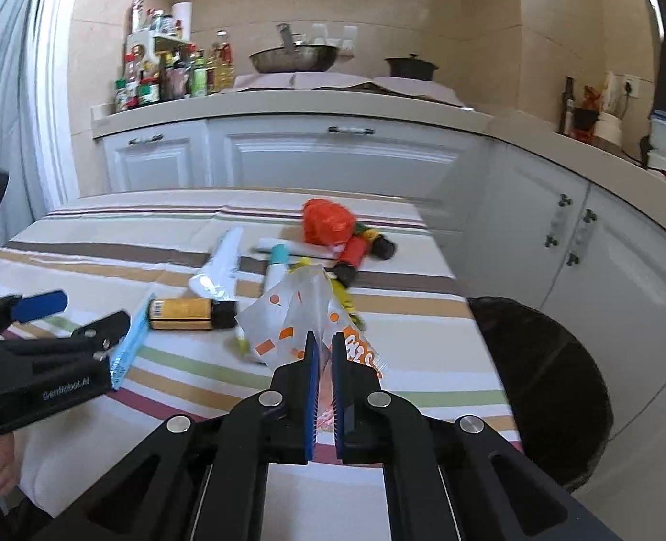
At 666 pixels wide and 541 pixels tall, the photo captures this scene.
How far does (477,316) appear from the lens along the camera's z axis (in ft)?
1.20

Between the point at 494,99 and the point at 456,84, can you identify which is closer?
the point at 494,99

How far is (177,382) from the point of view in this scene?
0.16 m

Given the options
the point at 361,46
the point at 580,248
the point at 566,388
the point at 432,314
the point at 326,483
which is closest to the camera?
the point at 326,483

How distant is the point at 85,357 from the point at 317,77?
2.836ft

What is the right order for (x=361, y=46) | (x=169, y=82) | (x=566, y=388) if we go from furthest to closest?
(x=361, y=46) > (x=169, y=82) > (x=566, y=388)

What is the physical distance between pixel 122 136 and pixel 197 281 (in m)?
0.81

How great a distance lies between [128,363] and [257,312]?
11.7cm

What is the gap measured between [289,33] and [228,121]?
295mm

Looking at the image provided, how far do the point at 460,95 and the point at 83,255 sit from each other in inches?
56.12

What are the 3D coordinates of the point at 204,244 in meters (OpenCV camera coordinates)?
(-0.149, -0.030, 0.319)

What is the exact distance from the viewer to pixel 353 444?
0.219 feet

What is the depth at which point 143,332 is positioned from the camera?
7.37 inches

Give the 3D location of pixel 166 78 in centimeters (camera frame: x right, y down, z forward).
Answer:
(-51.1, -59.4, 65.8)

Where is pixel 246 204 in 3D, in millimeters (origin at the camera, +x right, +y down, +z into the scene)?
(-133, -101, 432)

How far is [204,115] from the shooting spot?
65.8 centimetres

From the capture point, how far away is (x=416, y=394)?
170 millimetres

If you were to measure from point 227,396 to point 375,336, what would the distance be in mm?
113

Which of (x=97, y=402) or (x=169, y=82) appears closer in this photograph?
(x=97, y=402)

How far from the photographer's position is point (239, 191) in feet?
1.59

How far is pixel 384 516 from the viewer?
0.347 ft

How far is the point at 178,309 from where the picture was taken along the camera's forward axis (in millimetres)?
196

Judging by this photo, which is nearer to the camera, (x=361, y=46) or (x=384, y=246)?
(x=384, y=246)
